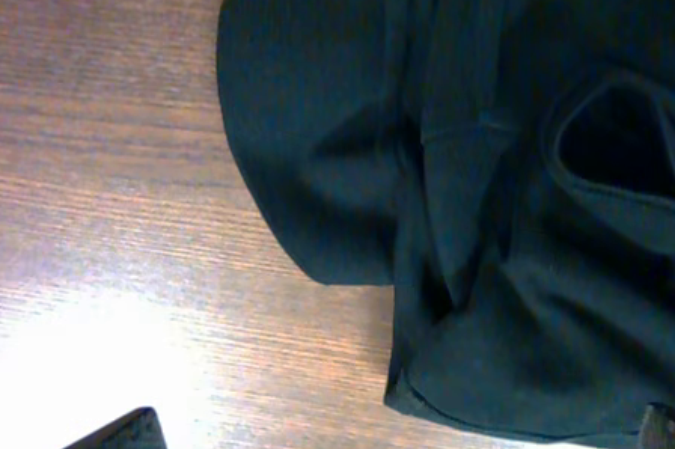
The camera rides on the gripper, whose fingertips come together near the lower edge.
Measured along the approach axis, the fingertips are short of the black fabric @ column 579, row 158 by 7.1 cm.
In the wrist view, the vertical jog that puts the tool tip in line with the black fabric @ column 579, row 158 is 3.5 cm up.
With the gripper as reference, the black fabric @ column 579, row 158 sits to the right.
